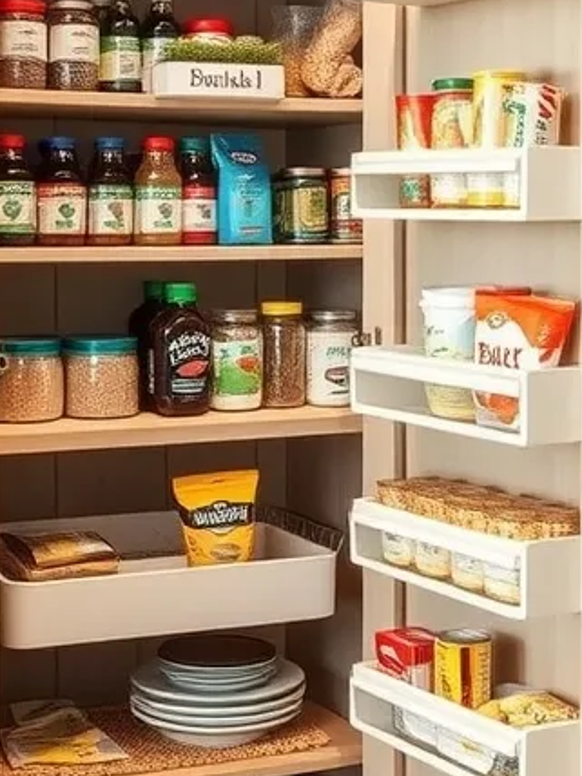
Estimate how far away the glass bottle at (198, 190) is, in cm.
232.6
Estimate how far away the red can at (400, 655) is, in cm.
212.1
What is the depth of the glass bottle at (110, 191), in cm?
226.4
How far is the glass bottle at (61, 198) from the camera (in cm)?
222.7
